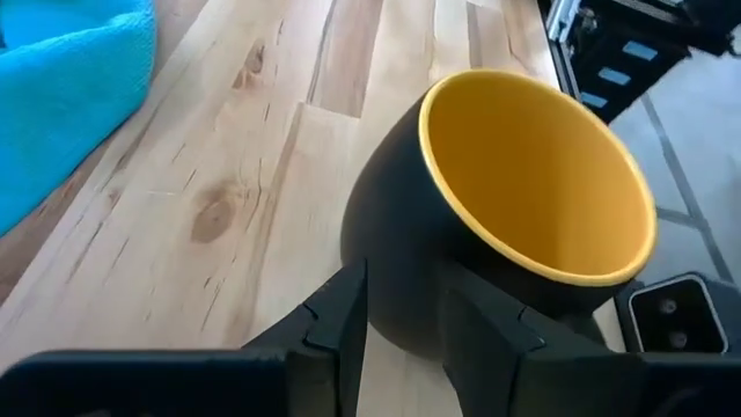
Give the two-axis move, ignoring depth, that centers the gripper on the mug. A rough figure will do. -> right 5 cm; up 1 cm
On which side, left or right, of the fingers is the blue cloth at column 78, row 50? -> left
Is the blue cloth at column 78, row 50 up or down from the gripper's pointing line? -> up
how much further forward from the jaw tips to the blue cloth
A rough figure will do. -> 11 cm
